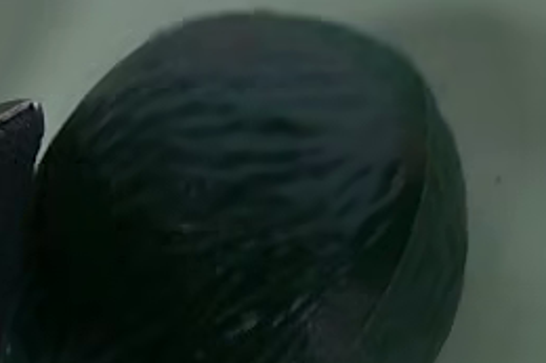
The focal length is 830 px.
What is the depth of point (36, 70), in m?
0.16
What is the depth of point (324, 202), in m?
0.08
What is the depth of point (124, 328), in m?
0.08
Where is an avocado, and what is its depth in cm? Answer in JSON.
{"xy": [246, 242], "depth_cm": 8.4}
